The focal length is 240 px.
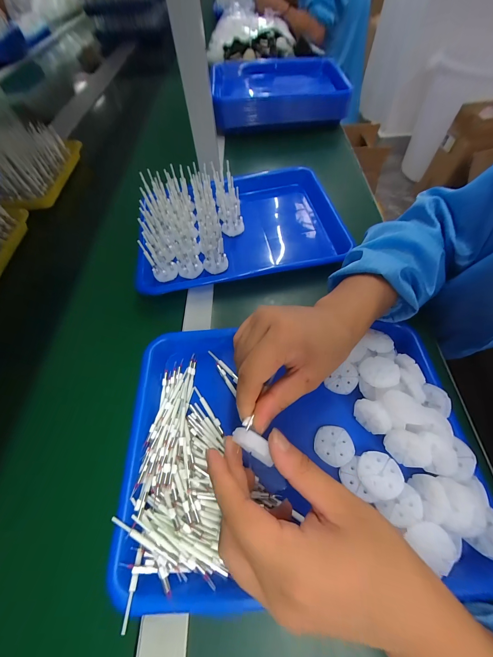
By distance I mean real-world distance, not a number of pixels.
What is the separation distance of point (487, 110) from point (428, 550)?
6.140 ft

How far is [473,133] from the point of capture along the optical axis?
3.941 feet

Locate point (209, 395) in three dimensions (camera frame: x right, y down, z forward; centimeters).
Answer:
(-4.4, 8.0, 29.2)

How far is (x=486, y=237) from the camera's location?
24.7 centimetres

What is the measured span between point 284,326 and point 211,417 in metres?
0.151

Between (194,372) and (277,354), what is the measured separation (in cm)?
15.2

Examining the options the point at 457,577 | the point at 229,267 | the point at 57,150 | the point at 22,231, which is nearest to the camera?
the point at 457,577

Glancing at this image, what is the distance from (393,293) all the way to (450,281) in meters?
0.089

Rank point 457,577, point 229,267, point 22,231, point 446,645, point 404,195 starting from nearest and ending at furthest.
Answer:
point 446,645, point 457,577, point 229,267, point 22,231, point 404,195

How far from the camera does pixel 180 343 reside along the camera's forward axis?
310 millimetres

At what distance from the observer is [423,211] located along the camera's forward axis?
11.55 inches

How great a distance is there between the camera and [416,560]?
6.12 inches

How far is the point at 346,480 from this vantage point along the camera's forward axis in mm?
238

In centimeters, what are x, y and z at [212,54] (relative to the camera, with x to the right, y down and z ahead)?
(-11.4, -93.4, 83.4)

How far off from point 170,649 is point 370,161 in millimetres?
1461

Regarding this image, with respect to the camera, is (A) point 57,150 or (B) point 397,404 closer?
(B) point 397,404

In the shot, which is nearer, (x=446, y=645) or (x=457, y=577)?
(x=446, y=645)

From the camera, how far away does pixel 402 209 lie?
151.5 cm

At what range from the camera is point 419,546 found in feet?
0.643

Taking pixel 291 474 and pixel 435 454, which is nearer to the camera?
pixel 291 474

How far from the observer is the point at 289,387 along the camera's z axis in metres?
0.201

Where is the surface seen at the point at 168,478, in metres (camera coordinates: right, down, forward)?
(-0.075, 0.144, 0.236)

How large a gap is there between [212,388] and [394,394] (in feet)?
0.651
